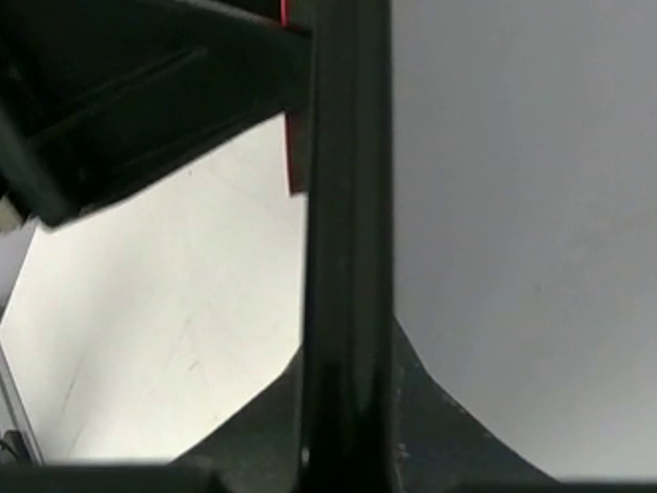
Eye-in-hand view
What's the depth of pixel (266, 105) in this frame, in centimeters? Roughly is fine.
approx. 21 centimeters

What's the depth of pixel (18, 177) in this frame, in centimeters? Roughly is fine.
approx. 19 centimeters

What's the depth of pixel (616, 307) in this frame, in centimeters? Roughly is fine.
approx. 26 centimeters

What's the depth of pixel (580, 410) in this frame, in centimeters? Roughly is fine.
approx. 26 centimeters

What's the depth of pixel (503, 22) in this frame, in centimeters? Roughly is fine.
approx. 33 centimeters

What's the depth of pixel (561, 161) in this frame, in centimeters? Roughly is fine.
approx. 29 centimeters

